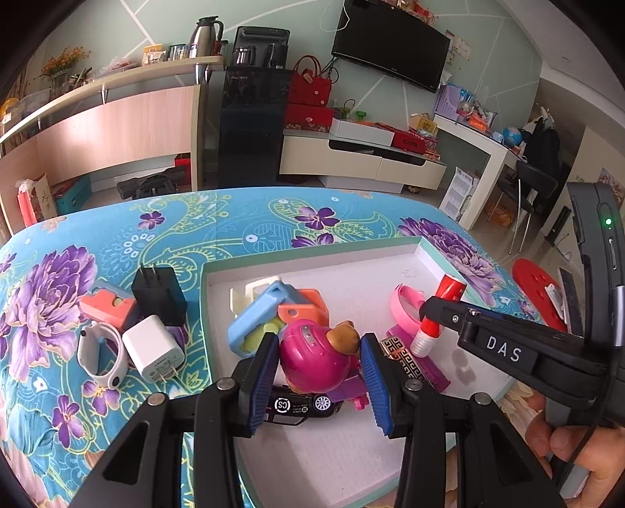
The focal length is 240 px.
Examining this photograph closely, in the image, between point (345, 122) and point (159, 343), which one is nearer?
point (159, 343)

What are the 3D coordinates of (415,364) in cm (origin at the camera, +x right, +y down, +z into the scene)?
(8.4, 7.6, 18.4)

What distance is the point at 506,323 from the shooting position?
0.266 feet

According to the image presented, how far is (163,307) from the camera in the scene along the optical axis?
0.175 meters

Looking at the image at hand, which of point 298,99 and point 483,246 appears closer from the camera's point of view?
point 298,99

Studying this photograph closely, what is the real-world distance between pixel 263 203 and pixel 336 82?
4.781ft

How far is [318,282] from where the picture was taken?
0.848 ft

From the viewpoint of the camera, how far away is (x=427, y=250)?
1.036 ft

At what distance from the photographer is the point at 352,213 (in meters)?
0.379

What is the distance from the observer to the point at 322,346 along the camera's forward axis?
0.111 meters

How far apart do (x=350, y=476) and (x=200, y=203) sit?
1.243 feet

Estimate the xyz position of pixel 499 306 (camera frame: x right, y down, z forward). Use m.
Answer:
(0.279, 0.048, 0.288)

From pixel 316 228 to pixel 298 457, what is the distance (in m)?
0.279

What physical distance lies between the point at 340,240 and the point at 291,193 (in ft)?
0.433

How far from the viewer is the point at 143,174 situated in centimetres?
115.1

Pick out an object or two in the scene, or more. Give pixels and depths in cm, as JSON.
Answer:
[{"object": "doll", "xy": [315, 358], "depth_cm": 10.7}, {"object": "chargers", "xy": [156, 328], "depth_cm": 16.0}, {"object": "white tray", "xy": [352, 449], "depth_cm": 14.2}, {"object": "toy car", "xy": [301, 405], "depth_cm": 13.7}]

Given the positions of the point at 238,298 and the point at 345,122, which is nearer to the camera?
the point at 238,298

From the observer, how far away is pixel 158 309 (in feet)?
0.574
